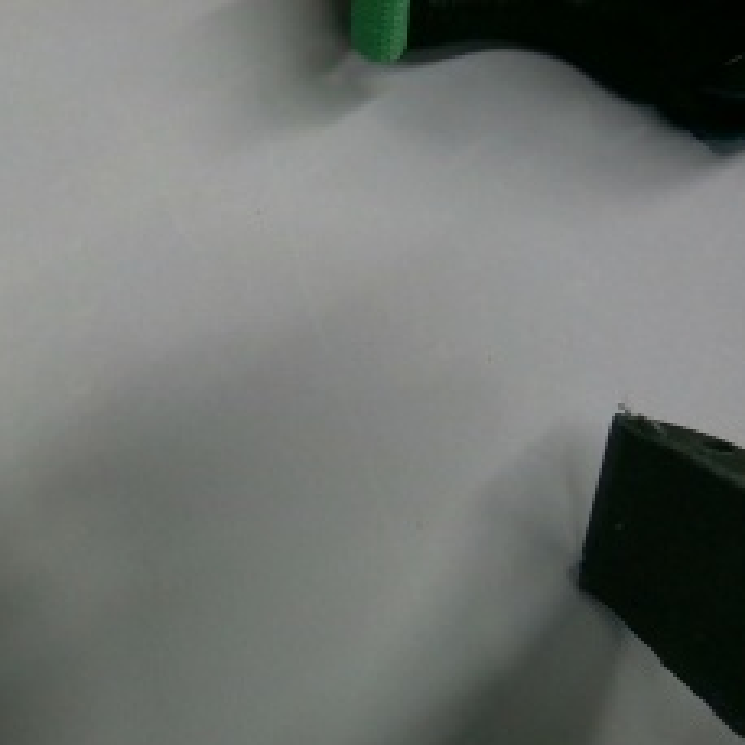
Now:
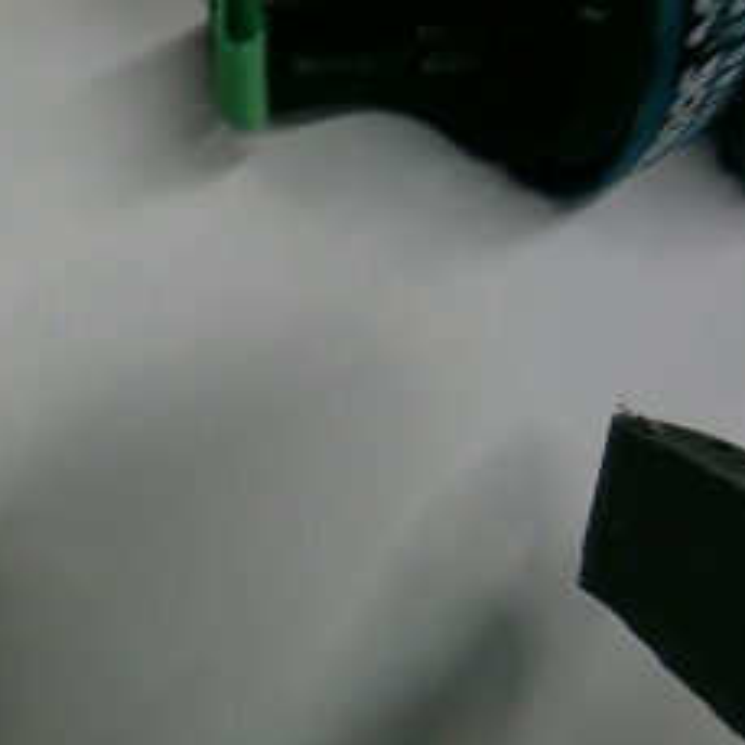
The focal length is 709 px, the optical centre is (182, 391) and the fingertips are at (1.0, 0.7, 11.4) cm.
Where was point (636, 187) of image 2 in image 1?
out of view
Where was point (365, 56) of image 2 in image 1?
out of view
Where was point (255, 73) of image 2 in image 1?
out of view
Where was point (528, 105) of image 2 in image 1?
[690, 37]
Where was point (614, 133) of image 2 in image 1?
out of view
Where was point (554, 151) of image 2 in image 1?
[720, 86]
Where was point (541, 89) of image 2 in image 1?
[708, 18]
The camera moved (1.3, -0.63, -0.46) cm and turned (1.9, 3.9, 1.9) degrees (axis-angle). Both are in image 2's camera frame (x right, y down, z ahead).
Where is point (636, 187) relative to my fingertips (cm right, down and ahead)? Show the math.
Same point in image 1: out of view, so can't triangulate
Depth ≈ 15.4 cm
Right of the camera ≈ 10.0 cm
Down from the camera ≈ -4.5 cm
Offset = (right, down, depth) − fingertips = (10.0, -4.5, 15.4) − (1.0, 0.7, 11.4) = (9.0, -5.2, 4.0) cm
Between the fingers? no
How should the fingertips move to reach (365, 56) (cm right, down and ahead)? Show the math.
Same point in image 1: out of view, so can't triangulate
Depth ≈ 15.1 cm
Right of the camera = (x − centre x) × depth ÷ focal length = (365 − 182) × 15.1 ÷ 709 = 3.9 cm
Down from the camera = (y − centre y) × depth ÷ focal length = (56 − 391) × 15.1 ÷ 709 = -7.1 cm
Offset = (right, down, depth) − fingertips = (3.9, -7.1, 15.1) − (1.0, 0.7, 11.4) = (2.9, -7.8, 3.7) cm
Between the fingers? no
